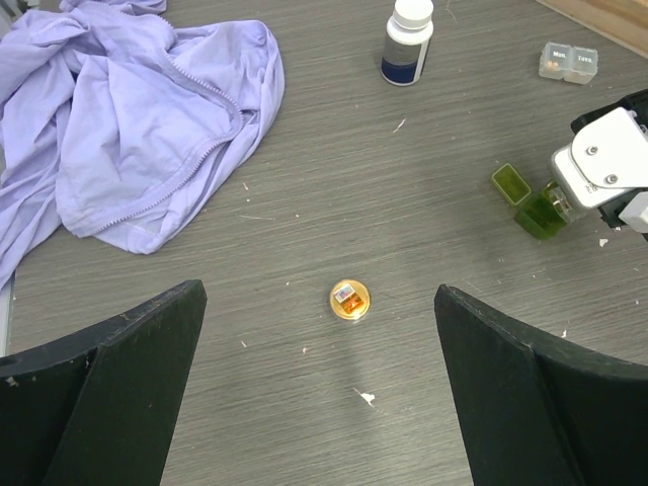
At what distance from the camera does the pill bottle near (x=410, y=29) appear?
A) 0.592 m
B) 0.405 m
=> B)
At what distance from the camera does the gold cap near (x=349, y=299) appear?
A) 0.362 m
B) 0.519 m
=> A)
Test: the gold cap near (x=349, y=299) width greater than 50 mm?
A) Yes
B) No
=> B)
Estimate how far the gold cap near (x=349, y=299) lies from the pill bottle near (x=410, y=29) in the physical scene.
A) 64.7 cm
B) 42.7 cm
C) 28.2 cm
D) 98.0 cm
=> C)
